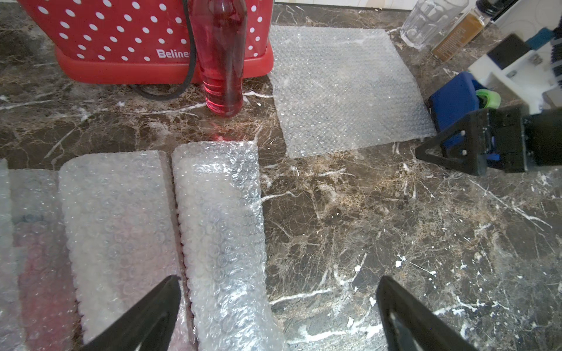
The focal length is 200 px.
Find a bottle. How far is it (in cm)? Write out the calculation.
Position in the image: (443, 50)
Edges: (460, 20), (475, 35)
Apparent size = sqrt((475 - 460)**2 + (35 - 20)**2) = 21 px
Actual size ~ 4.2 cm
Distance from the camera = focal length * actual size / apparent size = 200 * 4.2 / 21 = 40.0 cm
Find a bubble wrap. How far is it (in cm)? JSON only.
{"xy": [346, 91], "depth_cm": 36.0}
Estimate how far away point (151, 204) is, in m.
0.180
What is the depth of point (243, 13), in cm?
18.1
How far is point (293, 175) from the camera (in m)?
0.286
